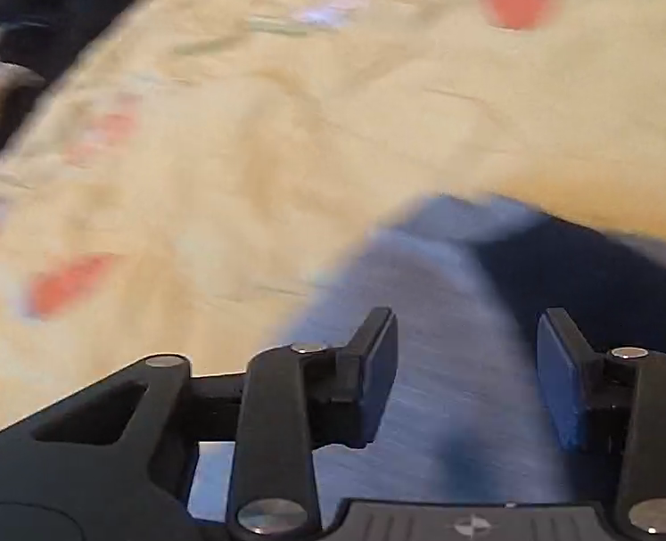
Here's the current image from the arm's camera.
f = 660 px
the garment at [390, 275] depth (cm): 25.6
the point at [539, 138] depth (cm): 30.3
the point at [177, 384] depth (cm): 8.9
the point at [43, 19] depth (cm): 87.2
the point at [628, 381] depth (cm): 8.7
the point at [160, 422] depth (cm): 7.9
